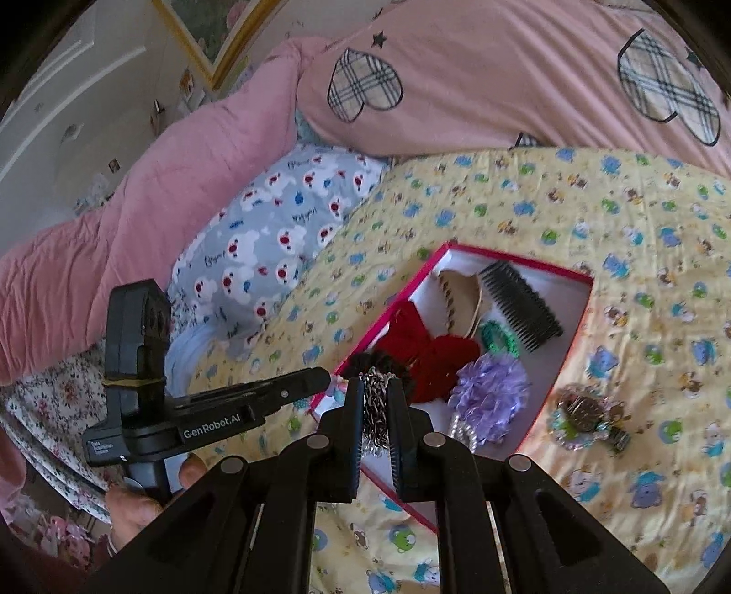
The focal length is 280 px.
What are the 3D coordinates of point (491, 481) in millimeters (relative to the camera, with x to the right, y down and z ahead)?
(35, 49, 66)

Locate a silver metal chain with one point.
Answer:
[376, 402]

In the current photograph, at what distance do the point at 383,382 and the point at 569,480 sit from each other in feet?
0.634

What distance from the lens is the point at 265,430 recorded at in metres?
0.344

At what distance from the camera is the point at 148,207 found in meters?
0.454

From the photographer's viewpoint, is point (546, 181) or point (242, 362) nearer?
point (546, 181)

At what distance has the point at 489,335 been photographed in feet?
0.904

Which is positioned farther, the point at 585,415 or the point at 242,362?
the point at 242,362

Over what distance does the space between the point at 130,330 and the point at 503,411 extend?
265 mm

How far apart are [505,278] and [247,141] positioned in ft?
2.214

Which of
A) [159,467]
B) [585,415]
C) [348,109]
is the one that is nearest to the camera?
[159,467]

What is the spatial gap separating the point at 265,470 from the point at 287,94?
84.2 cm

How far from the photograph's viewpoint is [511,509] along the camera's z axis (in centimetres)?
5.4

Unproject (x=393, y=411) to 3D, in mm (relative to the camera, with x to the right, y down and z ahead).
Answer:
(8, 36, 98)

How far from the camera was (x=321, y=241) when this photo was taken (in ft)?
1.939

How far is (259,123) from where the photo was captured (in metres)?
0.575

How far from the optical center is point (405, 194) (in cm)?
51.2

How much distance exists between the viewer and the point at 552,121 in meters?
0.307
